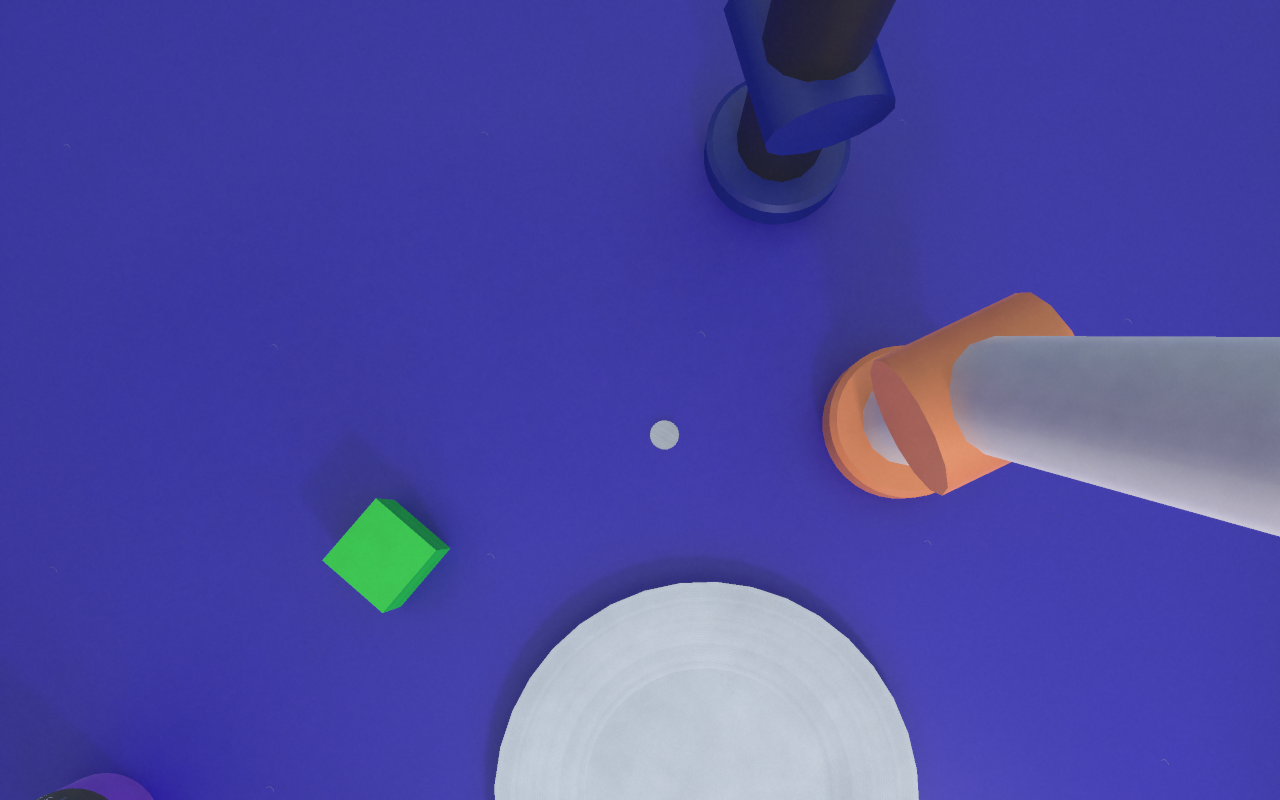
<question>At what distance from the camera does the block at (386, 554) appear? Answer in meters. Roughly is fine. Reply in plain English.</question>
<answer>Approximately 0.66 m.</answer>
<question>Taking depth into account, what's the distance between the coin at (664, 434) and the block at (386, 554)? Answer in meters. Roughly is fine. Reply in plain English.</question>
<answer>Close to 0.20 m.</answer>
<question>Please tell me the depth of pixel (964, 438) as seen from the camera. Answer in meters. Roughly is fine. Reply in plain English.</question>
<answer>Close to 0.50 m.</answer>
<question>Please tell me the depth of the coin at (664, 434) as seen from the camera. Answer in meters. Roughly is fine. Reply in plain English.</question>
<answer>Around 0.71 m.</answer>
